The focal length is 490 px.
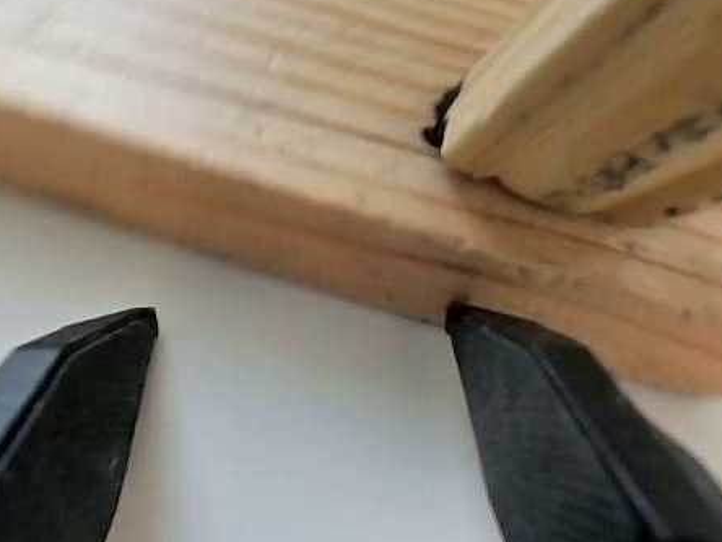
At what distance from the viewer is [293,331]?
10.0 cm

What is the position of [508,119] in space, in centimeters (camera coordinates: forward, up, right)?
(7.8, 2.3, 2.2)

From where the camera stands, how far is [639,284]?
89 mm

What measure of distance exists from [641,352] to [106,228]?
0.363 feet

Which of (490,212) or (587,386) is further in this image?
(490,212)

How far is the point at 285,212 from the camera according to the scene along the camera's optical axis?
0.088 m

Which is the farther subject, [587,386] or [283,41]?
[283,41]

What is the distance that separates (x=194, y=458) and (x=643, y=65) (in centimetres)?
8.9

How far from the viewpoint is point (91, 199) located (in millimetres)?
98

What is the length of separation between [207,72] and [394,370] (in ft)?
0.225

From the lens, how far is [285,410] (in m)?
0.092

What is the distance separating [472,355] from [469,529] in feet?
0.099

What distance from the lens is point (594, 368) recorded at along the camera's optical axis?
68mm

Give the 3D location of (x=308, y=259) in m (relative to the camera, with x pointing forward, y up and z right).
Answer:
(0.097, 0.002, -0.011)

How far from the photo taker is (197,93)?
9.0cm

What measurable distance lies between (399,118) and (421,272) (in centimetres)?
3.1

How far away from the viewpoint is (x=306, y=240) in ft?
0.304

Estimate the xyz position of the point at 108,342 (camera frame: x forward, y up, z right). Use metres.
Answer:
(0.076, -0.011, -0.040)

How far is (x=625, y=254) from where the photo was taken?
0.299ft

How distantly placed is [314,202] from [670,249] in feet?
0.213

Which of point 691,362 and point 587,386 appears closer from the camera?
point 587,386
